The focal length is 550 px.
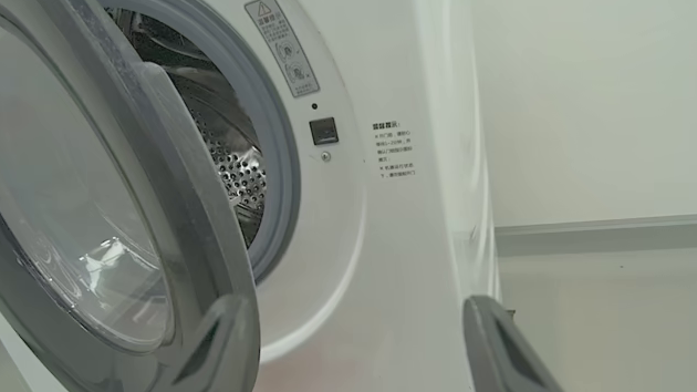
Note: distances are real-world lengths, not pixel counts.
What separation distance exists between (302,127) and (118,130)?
221 mm

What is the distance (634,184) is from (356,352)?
0.72 m

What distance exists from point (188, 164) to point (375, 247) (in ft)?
0.77

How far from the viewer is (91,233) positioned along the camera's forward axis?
531 mm

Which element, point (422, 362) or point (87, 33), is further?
point (422, 362)

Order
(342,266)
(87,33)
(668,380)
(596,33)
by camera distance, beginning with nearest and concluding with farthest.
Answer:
(87,33) → (342,266) → (668,380) → (596,33)

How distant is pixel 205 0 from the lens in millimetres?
441

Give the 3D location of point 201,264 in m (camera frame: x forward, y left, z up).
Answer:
(0.272, 0.076, -0.034)

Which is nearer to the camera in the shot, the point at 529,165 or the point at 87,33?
the point at 87,33

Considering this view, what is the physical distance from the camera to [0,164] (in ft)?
1.68

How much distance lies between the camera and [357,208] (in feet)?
1.56

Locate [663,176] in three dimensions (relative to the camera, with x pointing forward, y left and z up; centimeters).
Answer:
(98.2, -55.0, 3.3)

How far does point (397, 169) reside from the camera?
44.1 centimetres

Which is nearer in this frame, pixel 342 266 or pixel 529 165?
pixel 342 266

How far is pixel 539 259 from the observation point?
114.0cm

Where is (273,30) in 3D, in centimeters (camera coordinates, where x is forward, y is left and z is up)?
(44.1, 5.9, 12.4)

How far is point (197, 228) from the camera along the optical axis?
267 millimetres

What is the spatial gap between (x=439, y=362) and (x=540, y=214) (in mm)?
641

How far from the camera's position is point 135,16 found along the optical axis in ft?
1.52

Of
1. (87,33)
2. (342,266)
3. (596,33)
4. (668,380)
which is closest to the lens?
(87,33)

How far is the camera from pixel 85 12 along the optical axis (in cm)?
25.4

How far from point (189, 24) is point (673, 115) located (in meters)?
0.82

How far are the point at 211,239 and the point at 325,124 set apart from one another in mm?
213
